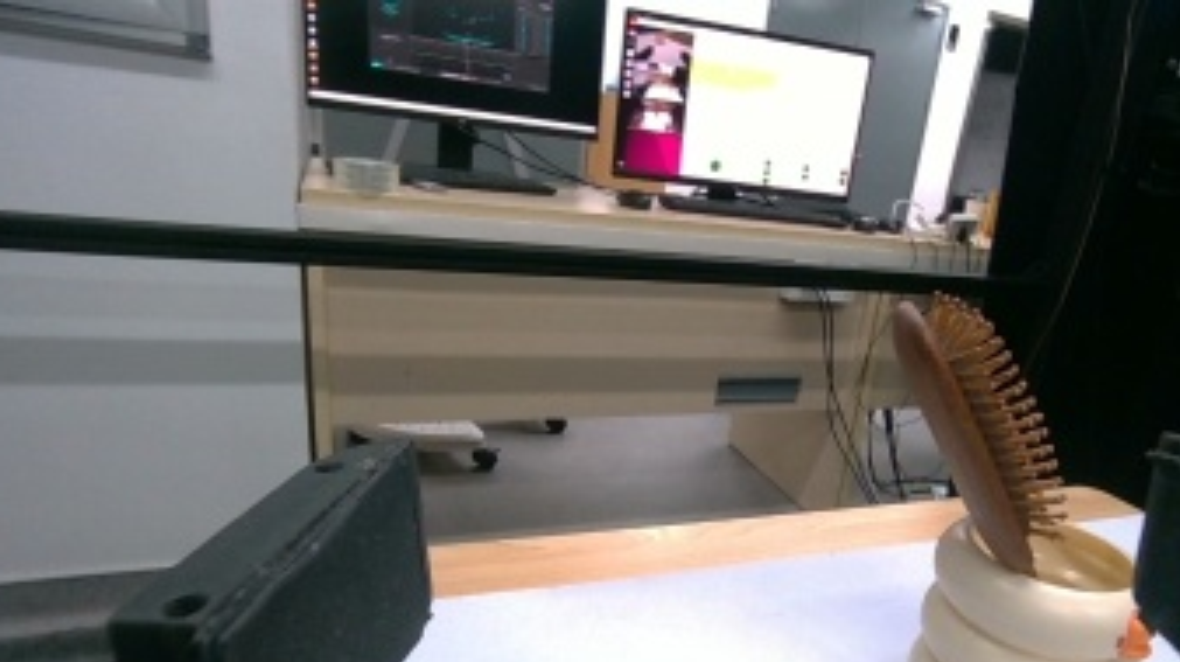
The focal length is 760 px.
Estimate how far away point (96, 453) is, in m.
1.234
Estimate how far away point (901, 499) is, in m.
2.016
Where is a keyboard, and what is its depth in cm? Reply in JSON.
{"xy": [796, 218], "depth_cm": 174.2}
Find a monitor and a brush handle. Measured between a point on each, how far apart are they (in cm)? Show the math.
Monitor: at (740, 96), depth: about 178.9 cm
Brush handle: at (940, 401), depth: about 31.4 cm
Difference in the image plane: about 75.7 cm
Depth difference = 178.9 - 31.4 = 147.5 cm
Straight-line distance = sqrt(difference in the image plane^2 + depth difference^2) = sqrt(75.7^2 + 147.5^2) = 165.8 cm
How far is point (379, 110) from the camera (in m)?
1.590
